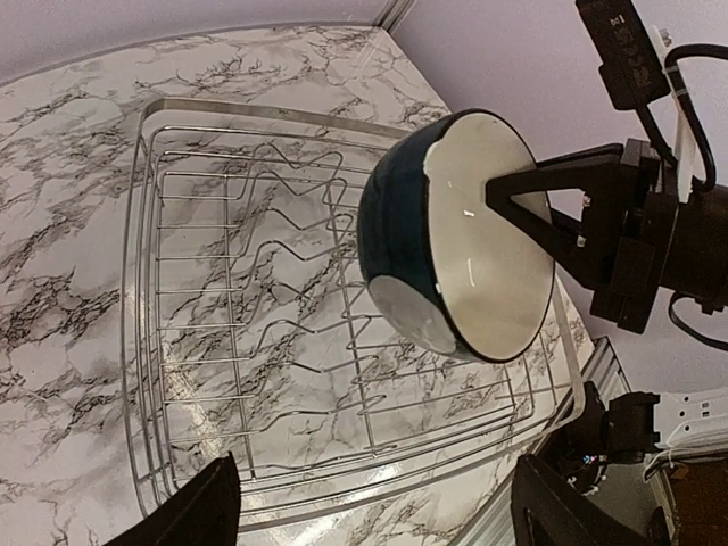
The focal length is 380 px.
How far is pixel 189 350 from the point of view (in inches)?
11.86

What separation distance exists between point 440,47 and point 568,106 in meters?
0.261

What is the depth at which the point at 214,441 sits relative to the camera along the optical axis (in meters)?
0.284

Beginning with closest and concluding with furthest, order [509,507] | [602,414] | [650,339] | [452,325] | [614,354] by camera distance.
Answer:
[452,325]
[509,507]
[602,414]
[650,339]
[614,354]

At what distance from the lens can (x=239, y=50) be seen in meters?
0.442

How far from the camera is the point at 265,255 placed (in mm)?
365

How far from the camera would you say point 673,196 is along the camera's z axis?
0.111 m

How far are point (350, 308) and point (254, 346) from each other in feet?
0.351

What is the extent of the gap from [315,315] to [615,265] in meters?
0.281

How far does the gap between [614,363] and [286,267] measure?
23.29 inches

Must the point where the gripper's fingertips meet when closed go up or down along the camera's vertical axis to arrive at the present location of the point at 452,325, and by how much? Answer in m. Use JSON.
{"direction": "up", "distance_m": 0.037}

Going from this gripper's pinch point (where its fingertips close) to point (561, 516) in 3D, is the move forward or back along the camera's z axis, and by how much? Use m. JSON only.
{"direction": "back", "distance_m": 0.030}

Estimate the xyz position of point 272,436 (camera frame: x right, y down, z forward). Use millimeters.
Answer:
(-86, 135, 308)

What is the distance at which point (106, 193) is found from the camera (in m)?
0.305

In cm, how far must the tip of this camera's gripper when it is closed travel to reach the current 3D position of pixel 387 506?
28.9

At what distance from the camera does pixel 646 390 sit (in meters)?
0.566

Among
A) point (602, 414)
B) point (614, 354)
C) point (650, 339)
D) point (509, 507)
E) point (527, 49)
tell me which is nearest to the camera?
point (509, 507)

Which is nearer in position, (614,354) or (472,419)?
(472,419)

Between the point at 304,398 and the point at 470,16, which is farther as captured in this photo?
the point at 470,16

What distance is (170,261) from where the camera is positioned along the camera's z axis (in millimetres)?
318

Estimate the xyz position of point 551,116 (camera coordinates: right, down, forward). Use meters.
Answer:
(0.282, -0.257, 0.519)

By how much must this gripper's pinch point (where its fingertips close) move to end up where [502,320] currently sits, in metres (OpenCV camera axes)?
(0.065, -0.033, 0.093)

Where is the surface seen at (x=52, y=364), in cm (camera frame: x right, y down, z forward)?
(-26.4, 6.9, 23.8)

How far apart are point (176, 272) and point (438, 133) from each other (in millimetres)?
277

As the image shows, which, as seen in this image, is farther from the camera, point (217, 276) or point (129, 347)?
point (217, 276)

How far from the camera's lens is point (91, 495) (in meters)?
0.217

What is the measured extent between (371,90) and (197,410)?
0.486 m
